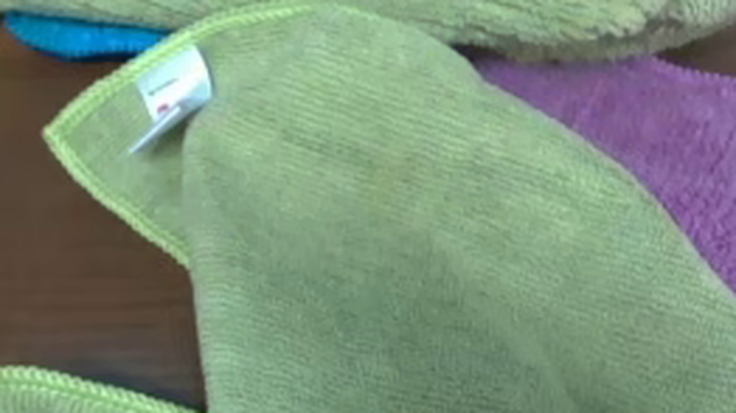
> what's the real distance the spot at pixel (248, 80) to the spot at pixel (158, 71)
0.027 m.
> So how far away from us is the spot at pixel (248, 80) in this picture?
0.249 m.
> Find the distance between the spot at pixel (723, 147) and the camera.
0.270 m.
